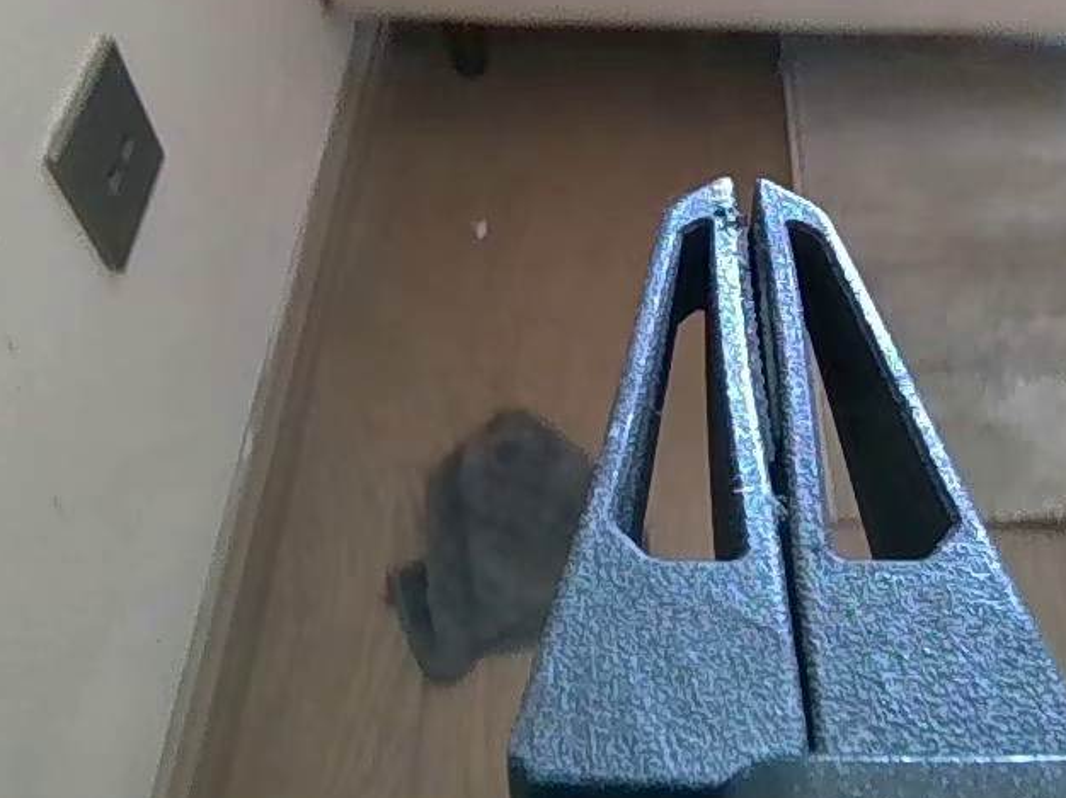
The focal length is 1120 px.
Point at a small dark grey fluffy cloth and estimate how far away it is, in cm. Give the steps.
Position in the image: (515, 478)
Edge pixels: (435, 679), (541, 421)
Span in the image = sqrt((541 - 435)^2 + (679 - 421)^2) = 279 px
Actual span ≈ 20.4 cm
Depth = focal length * actual span / span in the image = 1120 * 20.4 / 279 = 81.9 cm
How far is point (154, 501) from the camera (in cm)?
61.7
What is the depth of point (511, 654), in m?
0.753
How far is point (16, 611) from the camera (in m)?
0.481
